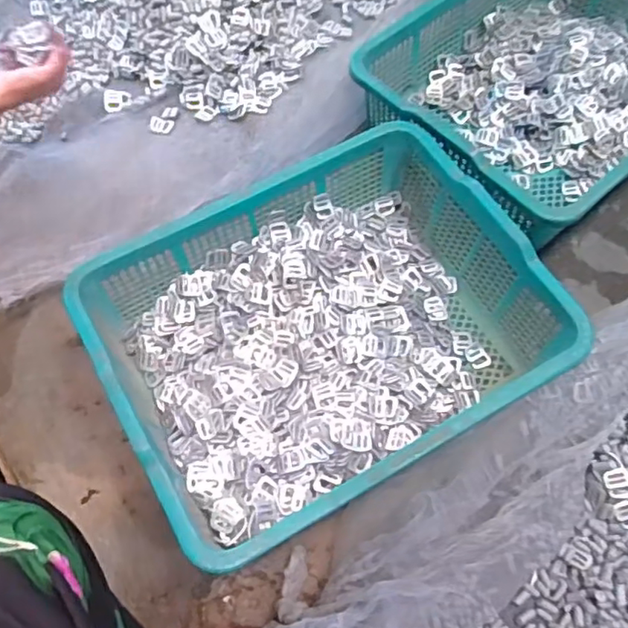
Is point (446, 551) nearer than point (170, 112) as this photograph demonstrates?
Yes

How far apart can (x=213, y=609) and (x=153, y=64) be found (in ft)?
2.697

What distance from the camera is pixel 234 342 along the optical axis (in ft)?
2.303

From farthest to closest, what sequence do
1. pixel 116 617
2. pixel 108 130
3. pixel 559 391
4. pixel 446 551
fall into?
pixel 108 130 → pixel 559 391 → pixel 446 551 → pixel 116 617

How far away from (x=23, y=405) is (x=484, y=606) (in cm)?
58.2

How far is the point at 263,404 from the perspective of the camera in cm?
64.7

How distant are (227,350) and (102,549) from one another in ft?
0.858

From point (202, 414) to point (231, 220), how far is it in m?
0.241

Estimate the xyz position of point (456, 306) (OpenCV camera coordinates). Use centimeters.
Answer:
(18.7, -0.5, 77.7)

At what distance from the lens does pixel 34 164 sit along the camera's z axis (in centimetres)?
88.0

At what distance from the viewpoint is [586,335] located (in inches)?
24.74

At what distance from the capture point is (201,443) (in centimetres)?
63.3

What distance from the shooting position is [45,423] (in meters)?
0.699

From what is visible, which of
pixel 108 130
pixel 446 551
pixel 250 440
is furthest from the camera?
pixel 108 130

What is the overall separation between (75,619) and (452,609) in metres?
0.415

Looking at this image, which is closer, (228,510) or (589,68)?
(228,510)

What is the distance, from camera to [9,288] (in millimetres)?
752

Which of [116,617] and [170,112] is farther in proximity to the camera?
[170,112]

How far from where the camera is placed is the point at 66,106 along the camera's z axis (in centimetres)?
95.8

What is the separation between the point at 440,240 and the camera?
79.3 centimetres

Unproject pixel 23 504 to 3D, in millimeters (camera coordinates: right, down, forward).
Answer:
(-164, 109, 323)

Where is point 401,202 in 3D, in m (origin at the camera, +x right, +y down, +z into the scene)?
(0.121, -0.148, 0.831)

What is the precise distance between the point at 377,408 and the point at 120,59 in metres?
0.732
